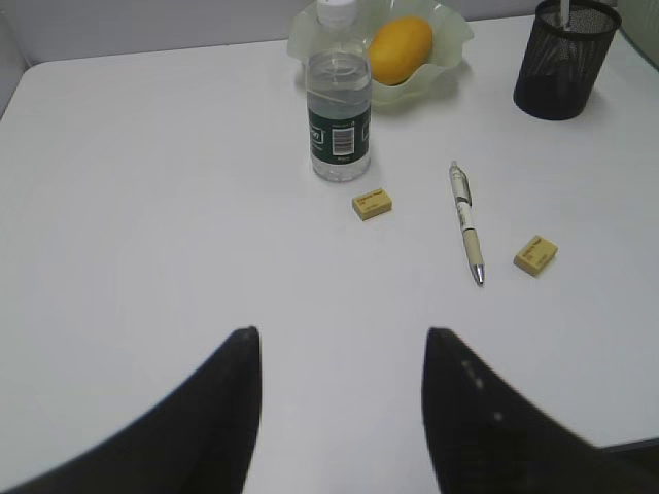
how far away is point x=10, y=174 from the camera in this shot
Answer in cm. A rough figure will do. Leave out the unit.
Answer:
52
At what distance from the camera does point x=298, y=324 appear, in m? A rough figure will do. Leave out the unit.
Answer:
0.39
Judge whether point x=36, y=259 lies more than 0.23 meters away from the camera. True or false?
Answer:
True.
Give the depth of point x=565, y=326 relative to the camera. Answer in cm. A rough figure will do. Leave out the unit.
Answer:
39
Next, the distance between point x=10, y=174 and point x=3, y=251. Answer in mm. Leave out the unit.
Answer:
110
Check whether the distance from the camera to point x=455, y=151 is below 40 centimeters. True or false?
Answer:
False.
